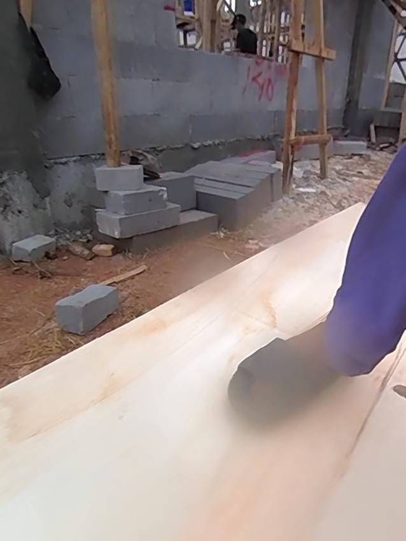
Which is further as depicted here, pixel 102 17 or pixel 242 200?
pixel 242 200

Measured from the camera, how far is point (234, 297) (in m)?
0.92

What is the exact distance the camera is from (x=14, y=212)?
6.377ft

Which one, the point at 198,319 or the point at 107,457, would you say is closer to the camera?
the point at 107,457

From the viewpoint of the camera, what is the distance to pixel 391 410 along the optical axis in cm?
59.0

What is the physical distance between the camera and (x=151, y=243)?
6.257ft

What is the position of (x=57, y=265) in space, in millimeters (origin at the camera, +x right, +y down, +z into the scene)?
(-699, -26, 1789)

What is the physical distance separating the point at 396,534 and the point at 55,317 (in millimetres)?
1142

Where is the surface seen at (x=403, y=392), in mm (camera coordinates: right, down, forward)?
(337, 205, 628)

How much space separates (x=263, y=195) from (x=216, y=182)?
1.050 ft

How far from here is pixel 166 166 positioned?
8.797ft

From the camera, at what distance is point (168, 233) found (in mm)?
2009

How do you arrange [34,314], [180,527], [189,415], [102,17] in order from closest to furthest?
[180,527] → [189,415] → [34,314] → [102,17]

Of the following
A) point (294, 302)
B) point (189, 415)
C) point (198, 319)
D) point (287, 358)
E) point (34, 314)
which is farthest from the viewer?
point (34, 314)

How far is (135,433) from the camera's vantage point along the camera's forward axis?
1.778 feet

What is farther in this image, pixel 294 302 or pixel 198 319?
pixel 294 302

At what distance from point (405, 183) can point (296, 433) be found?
393mm

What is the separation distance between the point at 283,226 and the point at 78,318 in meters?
1.47

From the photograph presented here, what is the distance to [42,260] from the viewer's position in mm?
1857

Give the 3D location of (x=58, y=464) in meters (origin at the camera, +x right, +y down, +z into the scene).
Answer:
(-0.191, 0.256, 0.492)

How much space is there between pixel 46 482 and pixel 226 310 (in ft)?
1.64

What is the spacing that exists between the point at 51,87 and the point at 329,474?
2236mm

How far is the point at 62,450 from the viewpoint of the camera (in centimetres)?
51.1
